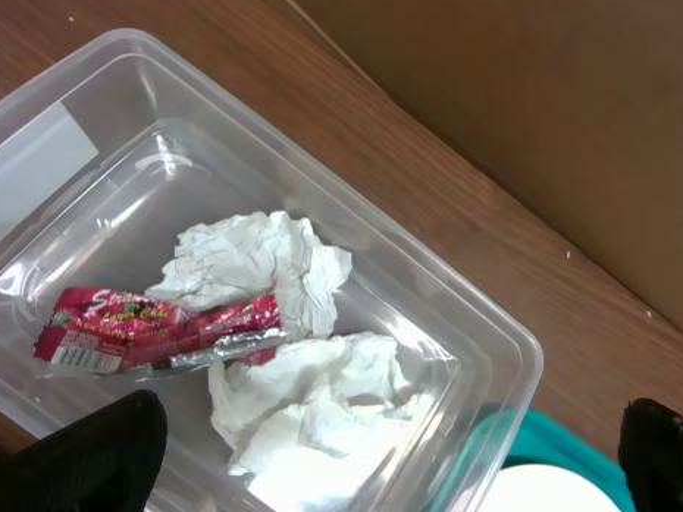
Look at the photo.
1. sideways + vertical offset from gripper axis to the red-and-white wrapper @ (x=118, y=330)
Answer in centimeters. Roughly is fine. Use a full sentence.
The alignment correction needed for the red-and-white wrapper @ (x=118, y=330) in the gripper's frame is 17 cm to the left and 10 cm down.
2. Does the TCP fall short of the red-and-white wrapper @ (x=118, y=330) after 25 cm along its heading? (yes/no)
No.
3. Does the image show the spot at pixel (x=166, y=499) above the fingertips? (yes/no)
No.
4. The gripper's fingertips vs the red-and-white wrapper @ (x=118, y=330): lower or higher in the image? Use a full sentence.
In the image, the gripper's fingertips appear lower than the red-and-white wrapper @ (x=118, y=330).
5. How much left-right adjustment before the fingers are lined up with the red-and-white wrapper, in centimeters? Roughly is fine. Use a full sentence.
Measured sideways from the fingers, the position of the red-and-white wrapper is 17 cm to the left.
